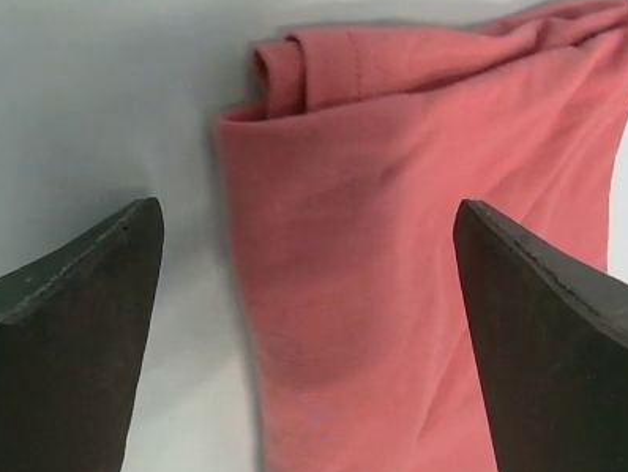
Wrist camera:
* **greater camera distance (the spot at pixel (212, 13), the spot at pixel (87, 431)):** The spot at pixel (212, 13).
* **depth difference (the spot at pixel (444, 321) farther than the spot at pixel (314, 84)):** 6 centimetres.
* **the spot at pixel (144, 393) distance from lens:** 18 centimetres.
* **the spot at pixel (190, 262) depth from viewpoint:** 18 centimetres.
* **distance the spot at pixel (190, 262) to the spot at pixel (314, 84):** 6 centimetres.
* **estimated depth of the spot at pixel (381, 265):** 19 centimetres.
